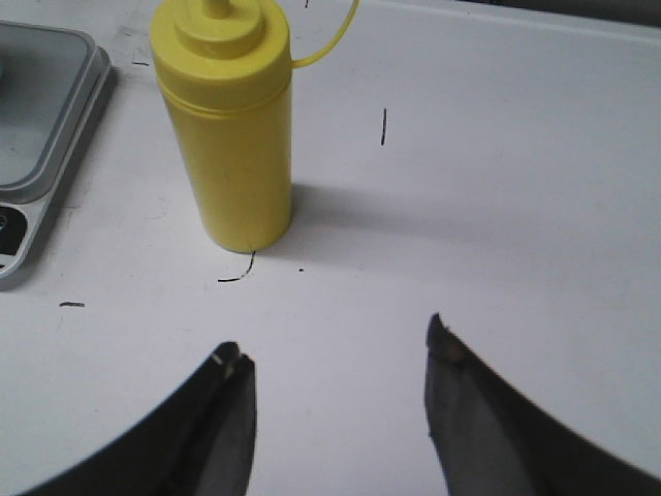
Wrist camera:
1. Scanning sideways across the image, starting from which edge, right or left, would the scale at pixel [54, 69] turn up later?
right
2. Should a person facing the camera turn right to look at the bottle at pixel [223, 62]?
yes
